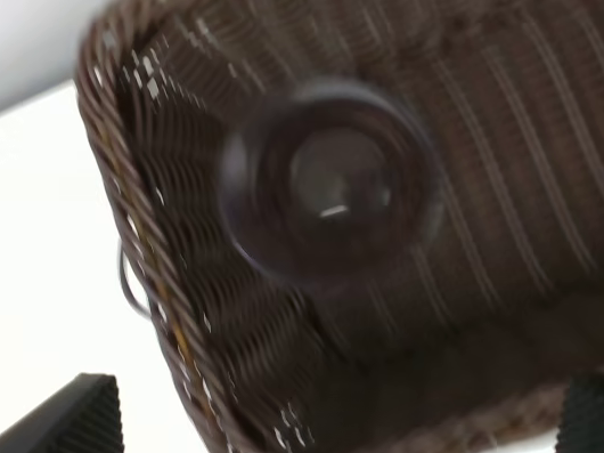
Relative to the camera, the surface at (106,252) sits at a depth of 339mm.
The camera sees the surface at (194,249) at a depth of 253mm.
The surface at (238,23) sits 271mm from the camera.
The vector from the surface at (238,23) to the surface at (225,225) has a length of 82mm.
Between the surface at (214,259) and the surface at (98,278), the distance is 99mm.
